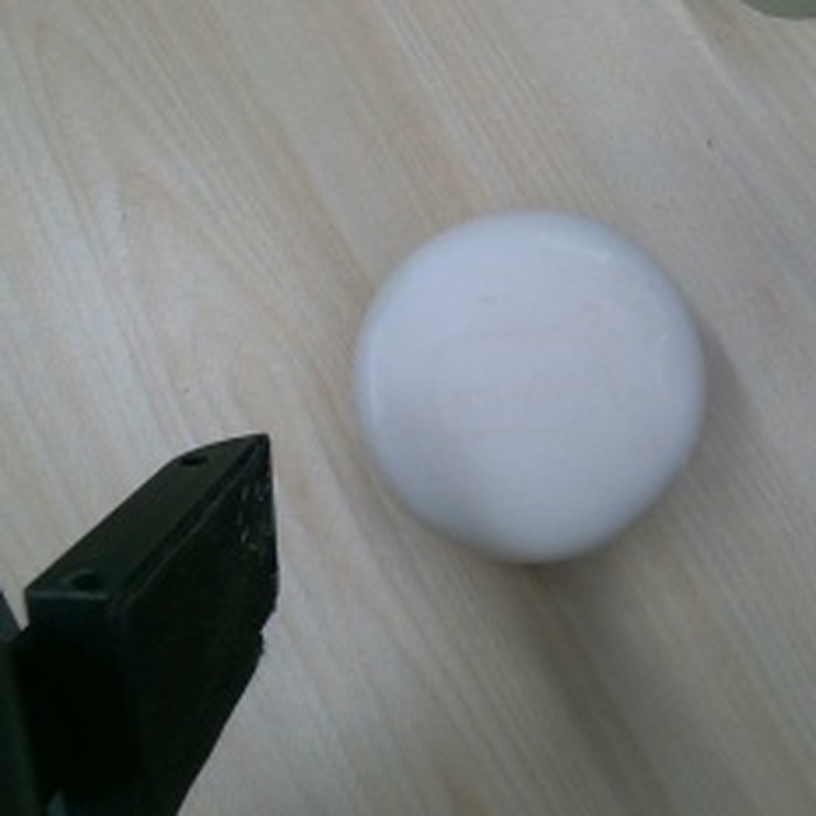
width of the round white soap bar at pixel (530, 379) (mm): 61
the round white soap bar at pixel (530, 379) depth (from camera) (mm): 131
